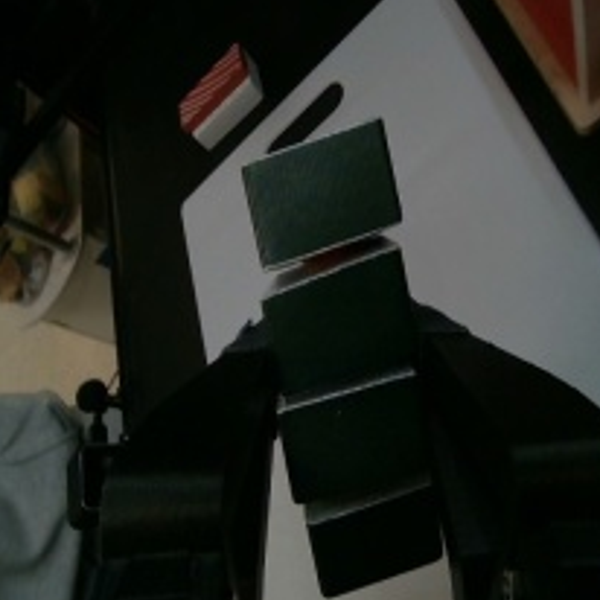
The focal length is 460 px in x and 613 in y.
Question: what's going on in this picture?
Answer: a black gripper is around a row of dark green blocks above a white board on a dark table, with a red and white block lying nearby.

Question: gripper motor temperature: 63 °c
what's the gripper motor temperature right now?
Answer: the gripper motor is at 63 °c.

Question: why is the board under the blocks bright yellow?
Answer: it isn't yellow, the board is white.

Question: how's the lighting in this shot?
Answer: pretty dim and dark

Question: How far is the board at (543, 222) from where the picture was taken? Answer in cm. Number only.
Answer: 25.8

